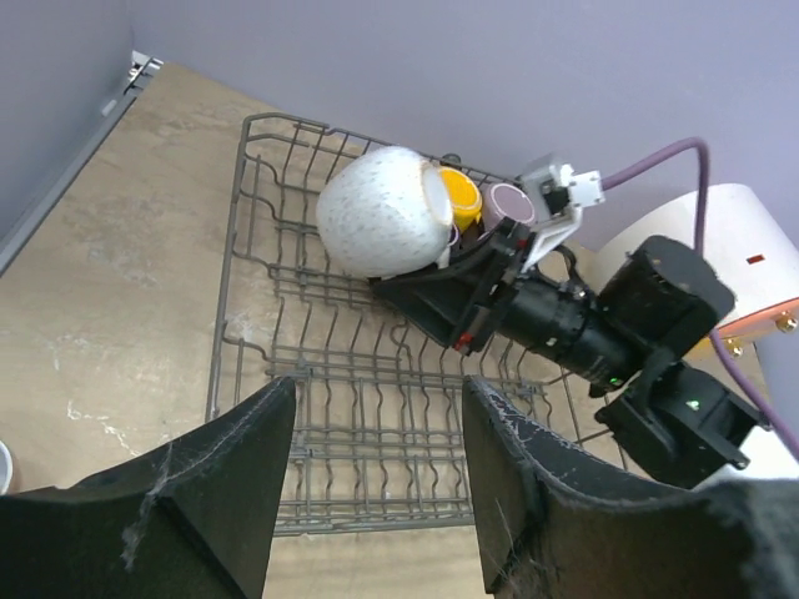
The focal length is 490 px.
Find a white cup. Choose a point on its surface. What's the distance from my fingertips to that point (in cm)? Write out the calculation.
Where the fingertips would meet: pixel (378, 385), depth: about 14.8 cm
White cup: pixel (383, 211), depth: about 33.7 cm
Forward = object depth - fingertip depth = 33.7 - 14.8 = 18.9 cm
Right of the fingertips: about -0.7 cm
Down from the fingertips: about -8.9 cm
Straight-line distance = sqrt(forward^2 + right^2 + down^2) = sqrt(18.9^2 + (-0.7)^2 + (-8.9)^2) = 20.9 cm
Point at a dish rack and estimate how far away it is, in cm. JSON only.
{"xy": [376, 461], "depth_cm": 50.6}
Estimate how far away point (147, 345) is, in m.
0.47
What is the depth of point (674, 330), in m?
0.32
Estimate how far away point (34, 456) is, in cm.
39.2
